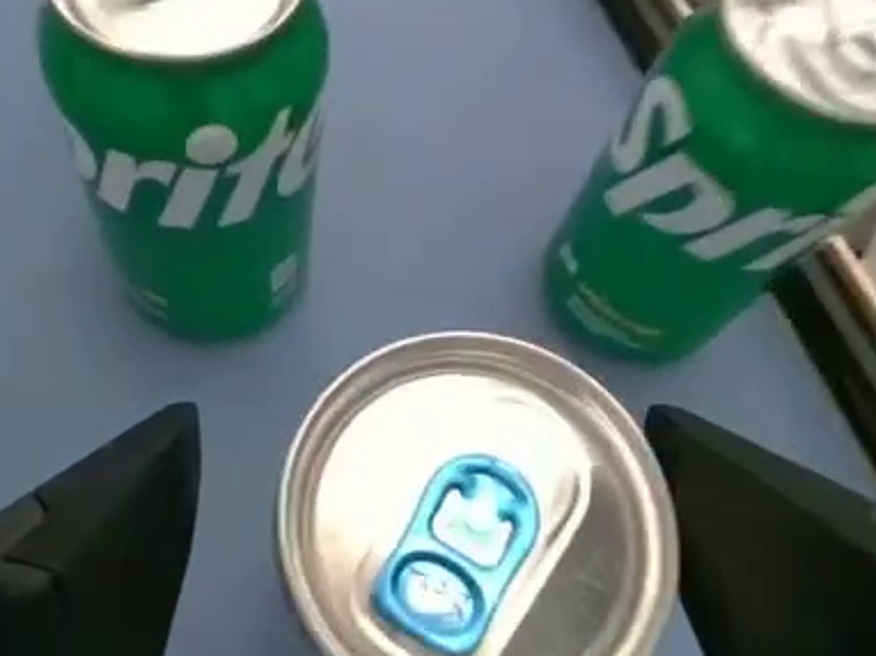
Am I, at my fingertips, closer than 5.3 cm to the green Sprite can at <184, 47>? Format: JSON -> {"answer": false}
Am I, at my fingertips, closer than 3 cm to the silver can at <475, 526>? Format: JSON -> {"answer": true}
